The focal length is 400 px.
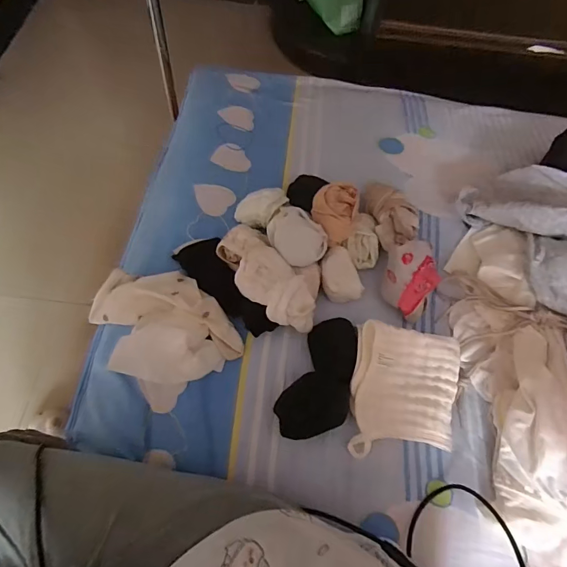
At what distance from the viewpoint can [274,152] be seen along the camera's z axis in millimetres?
678

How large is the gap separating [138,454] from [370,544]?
27.2 centimetres

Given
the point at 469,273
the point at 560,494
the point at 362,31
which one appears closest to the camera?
the point at 560,494

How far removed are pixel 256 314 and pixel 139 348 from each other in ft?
0.496

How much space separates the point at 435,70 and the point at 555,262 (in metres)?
1.320

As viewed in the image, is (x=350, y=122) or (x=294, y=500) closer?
(x=294, y=500)

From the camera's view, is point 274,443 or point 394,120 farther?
point 394,120

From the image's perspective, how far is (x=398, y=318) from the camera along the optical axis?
562mm

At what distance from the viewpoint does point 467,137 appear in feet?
2.422

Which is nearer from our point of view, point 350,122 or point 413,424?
point 413,424

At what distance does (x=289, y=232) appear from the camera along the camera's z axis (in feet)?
1.685

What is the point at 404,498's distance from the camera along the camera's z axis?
462 mm

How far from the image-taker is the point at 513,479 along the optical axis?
0.459 meters

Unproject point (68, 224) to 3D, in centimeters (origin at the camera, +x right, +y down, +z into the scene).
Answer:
(-77.4, -21.2, 141.3)

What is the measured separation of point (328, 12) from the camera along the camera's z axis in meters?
1.462

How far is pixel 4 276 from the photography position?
1330 mm

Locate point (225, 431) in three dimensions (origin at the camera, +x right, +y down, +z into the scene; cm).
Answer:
(-7.0, 17.7, 48.2)

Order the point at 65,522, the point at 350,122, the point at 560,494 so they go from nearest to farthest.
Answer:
1. the point at 65,522
2. the point at 560,494
3. the point at 350,122

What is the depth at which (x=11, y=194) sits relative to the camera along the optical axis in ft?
4.035

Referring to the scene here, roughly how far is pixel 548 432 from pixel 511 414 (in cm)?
3.8

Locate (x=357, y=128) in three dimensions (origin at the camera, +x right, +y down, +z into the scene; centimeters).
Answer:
(13.2, -27.9, 71.9)

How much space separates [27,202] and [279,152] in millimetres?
1008

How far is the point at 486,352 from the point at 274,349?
0.907ft
